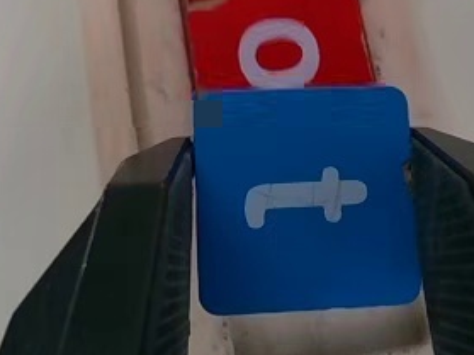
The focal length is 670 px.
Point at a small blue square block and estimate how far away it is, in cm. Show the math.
Position in the image: (304, 206)
Endpoints: (298, 90), (311, 309)
Apparent size = √((311 − 298)² + (309 − 90)²) = 219 px
Real size ≈ 3.2 cm
Depth = focal length × real size ÷ apparent size = 670 × 3.2 ÷ 219 = 9.8 cm
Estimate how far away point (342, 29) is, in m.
0.115
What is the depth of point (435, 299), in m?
0.090
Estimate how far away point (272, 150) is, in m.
0.094
